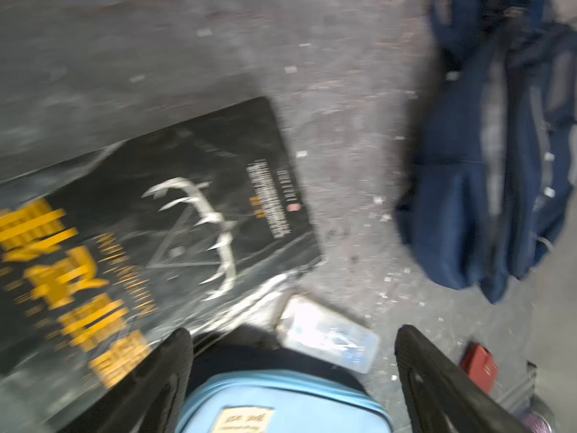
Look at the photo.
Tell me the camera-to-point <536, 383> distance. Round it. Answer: 0.58 m.
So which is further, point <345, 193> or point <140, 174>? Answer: Point <345, 193>.
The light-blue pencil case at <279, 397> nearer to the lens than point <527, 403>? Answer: Yes.
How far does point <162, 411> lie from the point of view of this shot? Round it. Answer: 0.08 m.
